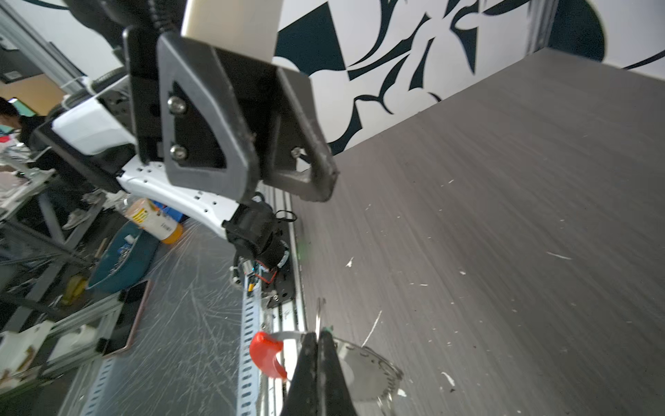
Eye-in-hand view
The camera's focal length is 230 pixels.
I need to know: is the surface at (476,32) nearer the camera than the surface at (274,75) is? No
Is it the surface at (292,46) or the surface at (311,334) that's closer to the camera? surface at (311,334)
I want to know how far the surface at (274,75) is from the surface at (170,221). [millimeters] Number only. 701
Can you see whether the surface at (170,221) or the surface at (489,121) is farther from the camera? surface at (170,221)
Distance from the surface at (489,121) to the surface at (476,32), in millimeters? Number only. 248
